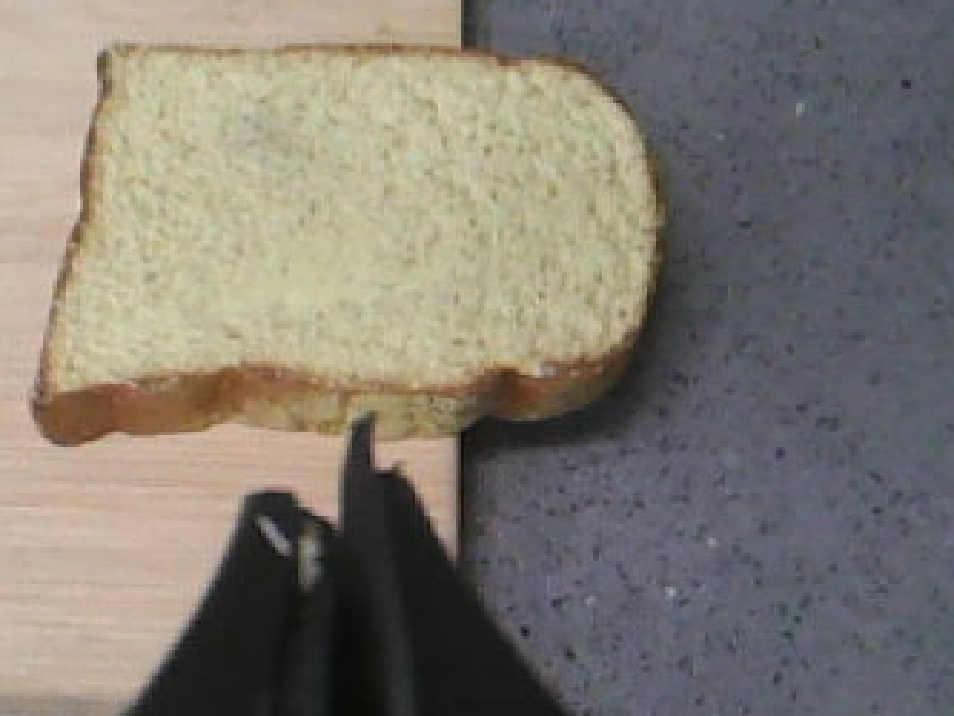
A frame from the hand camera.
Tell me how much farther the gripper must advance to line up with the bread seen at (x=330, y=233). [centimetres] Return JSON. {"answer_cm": 21.5}
